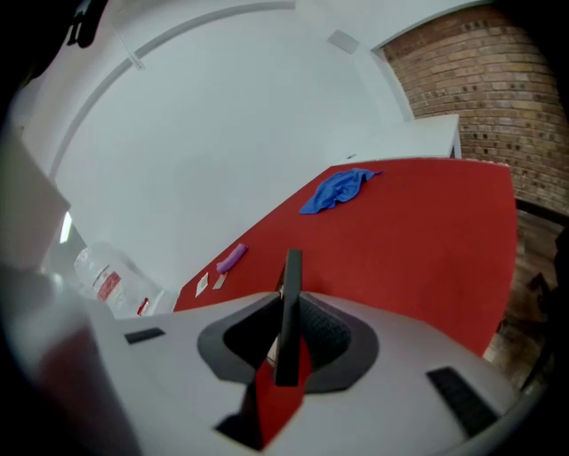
- Range to the spot at x=372, y=268 (centimeters)? Roughly is fine.
- 19 cm
- How much distance separates the camera from the spot at x=272, y=182 (centimeters)? Roughly is fine.
- 69 cm
- How far is it from the spot at x=198, y=241 over to the spot at x=372, y=268 (centimeters)? Roughly is fine.
- 77 cm
- Depth estimate for the spot at x=368, y=201, please. Measure in centimeters. Roughly is fine.
- 32 cm
- Give the depth of the spot at x=198, y=241 relative to the camera. Measure in centimeters. Roughly is fine.
- 65 cm
